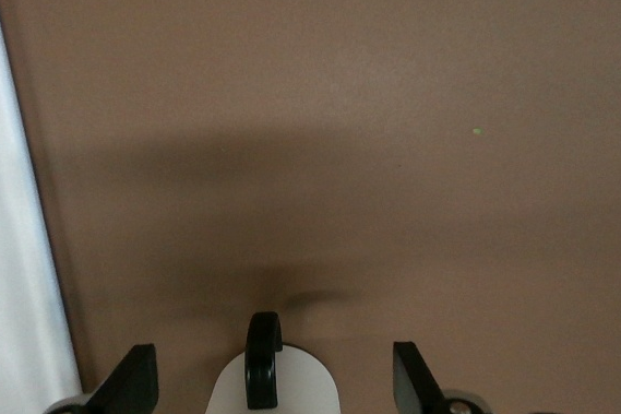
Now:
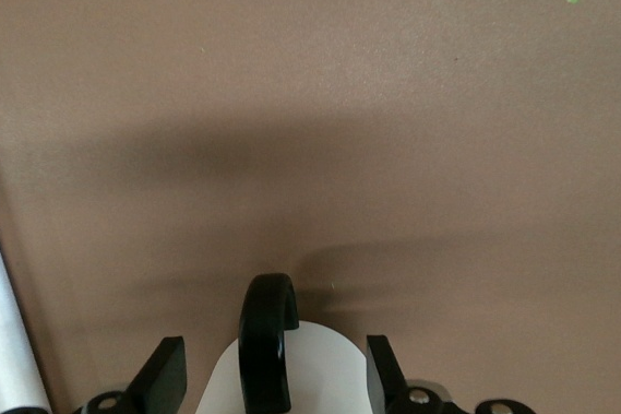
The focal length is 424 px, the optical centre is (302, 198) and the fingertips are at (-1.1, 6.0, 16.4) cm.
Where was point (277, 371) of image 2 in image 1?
[271, 379]
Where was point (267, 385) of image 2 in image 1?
[264, 388]
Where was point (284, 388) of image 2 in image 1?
[274, 391]
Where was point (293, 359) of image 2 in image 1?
[280, 370]
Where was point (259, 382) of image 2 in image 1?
[258, 386]
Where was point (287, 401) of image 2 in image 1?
[275, 400]
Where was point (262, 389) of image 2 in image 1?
[260, 391]
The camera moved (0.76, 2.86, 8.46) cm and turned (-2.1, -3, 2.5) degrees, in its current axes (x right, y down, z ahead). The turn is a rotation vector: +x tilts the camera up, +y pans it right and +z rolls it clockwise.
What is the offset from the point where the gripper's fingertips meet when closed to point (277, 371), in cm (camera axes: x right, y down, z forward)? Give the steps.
Same point in image 1: (271, 379)
Lens distortion: small
Corrected for the turn = (271, 379) rotated by (2.1, 3, -2.5) degrees = (301, 361)
Parallax in x = 301 - 277 = 24 px
Pixels from centre = 301 - 302 = -1 px
Depth = (focal length * move right - pixels from centre * move ahead) / parallax = (424 * 0.76 - (-1) * 8.46) / 24 = (322.24 - (-8.46)) / 24 = 330.7 / 24 = 13.8 cm
Right of the camera = (x - centre x) * depth / focal length = (277 - 302) * 13.8 / 424 = -0.8 cm
Down from the camera = (y - centre y) * depth / focal length = (371 - 198) * 13.8 / 424 = 5.6 cm
From the fingertips = (right, down, depth) - fingertips = (-0.8, 5.6, 13.8) - (-1.1, 6.0, 16.4) = (0.3, -0.4, -2.6) cm
Between the fingers? maybe
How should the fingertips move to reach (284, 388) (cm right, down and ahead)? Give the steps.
Same point in image 1: (274, 391)
Lens distortion: small
Corrected for the turn = (274, 391) rotated by (2.1, 3, -2.5) degrees = (304, 373)
Parallax in x = 304 - 284 = 20 px
Pixels from centre = 304 - 302 = 2 px
Depth = (focal length * move right - pixels from centre * move ahead) / parallax = (424 * 0.76 - 2 * 8.46) / 20 = (322.24 - 16.92) / 20 = 305.32 / 20 = 15.3 cm
Right of the camera = (x - centre x) * depth / focal length = (284 - 302) * 15.3 / 424 = -0.6 cm
Down from the camera = (y - centre y) * depth / focal length = (388 - 198) * 15.3 / 424 = 6.9 cm
From the fingertips = (right, down, depth) - fingertips = (-0.6, 6.9, 15.3) - (-1.1, 6.0, 16.4) = (0.5, 0.9, -1.1) cm
Between the fingers? yes
